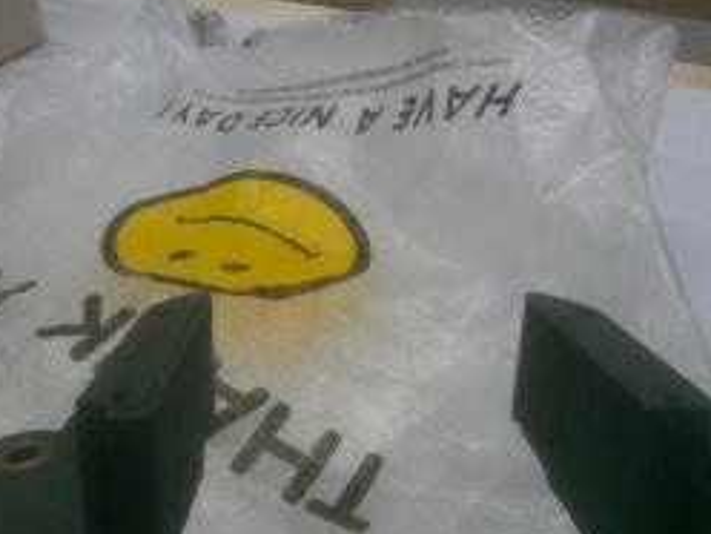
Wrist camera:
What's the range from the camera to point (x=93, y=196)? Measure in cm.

31.7

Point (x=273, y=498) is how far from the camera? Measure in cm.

19.3

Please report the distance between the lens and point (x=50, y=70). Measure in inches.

16.5

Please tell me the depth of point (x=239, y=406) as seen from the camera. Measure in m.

0.216

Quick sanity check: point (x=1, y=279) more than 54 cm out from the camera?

no

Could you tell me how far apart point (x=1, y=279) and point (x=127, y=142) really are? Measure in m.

0.118

